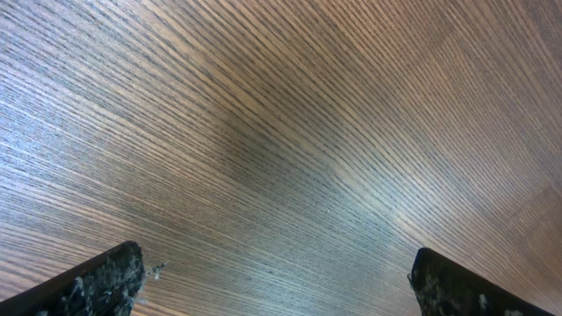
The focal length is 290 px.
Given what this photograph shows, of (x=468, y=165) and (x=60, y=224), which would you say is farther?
(x=468, y=165)

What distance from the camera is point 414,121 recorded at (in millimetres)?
159

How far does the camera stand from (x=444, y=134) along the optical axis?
16.9 cm

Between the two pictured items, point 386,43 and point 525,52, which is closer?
point 386,43

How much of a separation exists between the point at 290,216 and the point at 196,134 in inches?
2.78

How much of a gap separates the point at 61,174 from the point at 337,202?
0.138 metres

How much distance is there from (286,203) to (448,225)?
0.416 feet

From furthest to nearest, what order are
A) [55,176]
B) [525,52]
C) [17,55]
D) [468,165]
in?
[468,165] → [525,52] → [55,176] → [17,55]

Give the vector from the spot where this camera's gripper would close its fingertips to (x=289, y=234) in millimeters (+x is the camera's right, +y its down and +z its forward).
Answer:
(5, 12, 75)

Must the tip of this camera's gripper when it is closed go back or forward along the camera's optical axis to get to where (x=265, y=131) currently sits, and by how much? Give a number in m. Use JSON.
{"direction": "forward", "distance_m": 0.044}

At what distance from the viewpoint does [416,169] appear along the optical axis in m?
0.174

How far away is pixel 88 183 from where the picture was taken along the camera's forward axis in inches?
5.05

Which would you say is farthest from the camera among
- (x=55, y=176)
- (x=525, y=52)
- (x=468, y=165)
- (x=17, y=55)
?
(x=468, y=165)

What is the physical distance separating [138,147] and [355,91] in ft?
0.349

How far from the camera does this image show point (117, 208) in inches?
5.38

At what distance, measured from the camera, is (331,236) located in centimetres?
17.9

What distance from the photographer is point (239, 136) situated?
137 millimetres

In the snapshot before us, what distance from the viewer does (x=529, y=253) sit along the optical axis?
24.7 cm

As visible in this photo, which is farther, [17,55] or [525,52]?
[525,52]

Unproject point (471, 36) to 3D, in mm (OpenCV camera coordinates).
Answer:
(98, -64, 147)

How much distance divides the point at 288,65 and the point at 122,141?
0.266 ft

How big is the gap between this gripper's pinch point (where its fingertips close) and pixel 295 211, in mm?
69

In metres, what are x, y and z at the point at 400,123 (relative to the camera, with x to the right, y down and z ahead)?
(0.066, -0.020, 0.158)

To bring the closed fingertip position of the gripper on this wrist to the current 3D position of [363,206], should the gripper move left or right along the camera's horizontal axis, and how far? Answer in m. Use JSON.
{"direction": "right", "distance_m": 0.051}

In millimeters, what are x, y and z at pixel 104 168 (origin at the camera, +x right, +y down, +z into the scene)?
(-80, 4, 127)

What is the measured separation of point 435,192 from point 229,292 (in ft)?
0.485

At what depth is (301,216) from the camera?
6.55 inches
